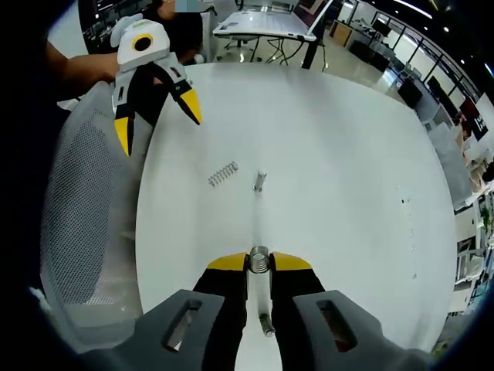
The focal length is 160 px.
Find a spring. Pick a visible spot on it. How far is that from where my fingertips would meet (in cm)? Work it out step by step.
Where the fingertips would meet: at (258, 256), depth ≈ 12.5 cm
Spring: at (230, 169), depth ≈ 27.0 cm
Forward = object depth − fingertip depth = 27.0 − 12.5 = 14.5 cm
Right of the fingertips ≈ -4.2 cm
Down from the fingertips ≈ -8.2 cm
Distance = √(forward² + right² + down²) = √(14.5² + (-4.2)² + (-8.2)²) = 17.2 cm
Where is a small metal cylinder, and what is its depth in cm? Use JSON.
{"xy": [261, 175], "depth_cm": 20.7}
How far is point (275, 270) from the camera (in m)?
0.08
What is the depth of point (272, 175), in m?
0.27
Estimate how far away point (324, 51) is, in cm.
234.0
